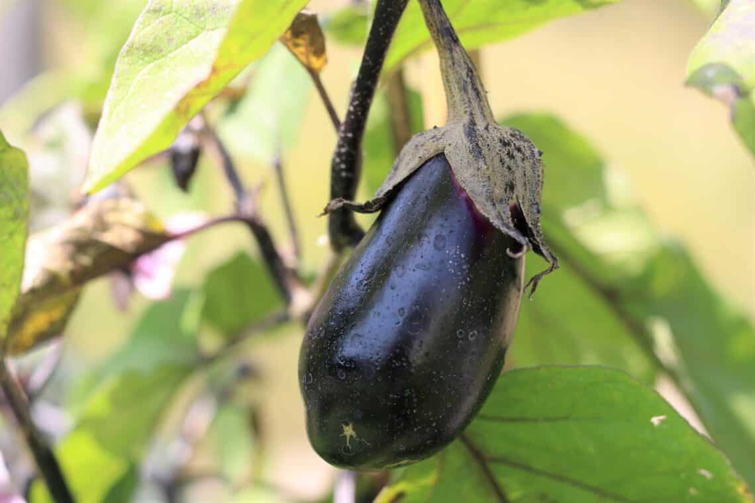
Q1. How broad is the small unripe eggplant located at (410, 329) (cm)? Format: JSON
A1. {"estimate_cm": 6.6}

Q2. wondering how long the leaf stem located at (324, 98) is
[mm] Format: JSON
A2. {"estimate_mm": 28}

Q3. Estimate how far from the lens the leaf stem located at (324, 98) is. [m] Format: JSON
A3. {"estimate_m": 0.519}

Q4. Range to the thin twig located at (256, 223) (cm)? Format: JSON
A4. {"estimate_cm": 59.3}

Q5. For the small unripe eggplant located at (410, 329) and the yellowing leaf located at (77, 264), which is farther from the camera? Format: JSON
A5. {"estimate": "yellowing leaf"}

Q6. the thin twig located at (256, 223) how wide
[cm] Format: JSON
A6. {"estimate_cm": 0.7}

